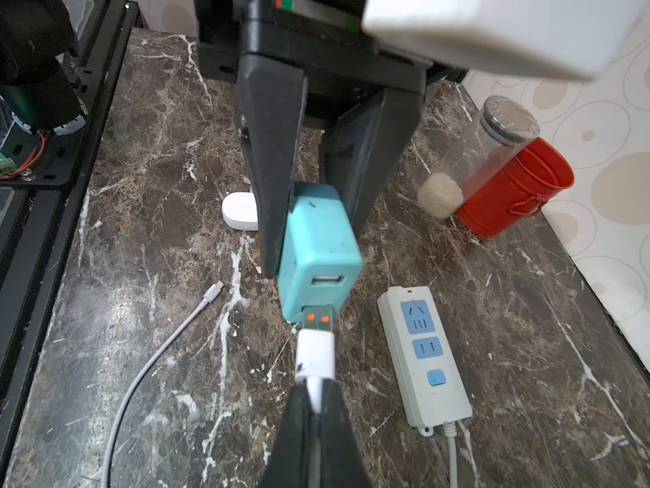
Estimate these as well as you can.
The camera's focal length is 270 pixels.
proximity winner the point at (x=3, y=75) vs the point at (x=288, y=304)	The point at (x=288, y=304).
nearer to lens (the point at (x=392, y=358) / the point at (x=87, y=388))	The point at (x=87, y=388).
the point at (x=258, y=184) z-depth	4.1 inches.
the point at (x=392, y=358) ↔ the point at (x=527, y=251) distance	12.5 inches.
line length the point at (x=161, y=263) to the point at (x=87, y=388)	4.6 inches.
true distance the point at (x=288, y=304) to the point at (x=3, y=75)	14.7 inches.
the point at (x=527, y=251) camera distance	18.1 inches.
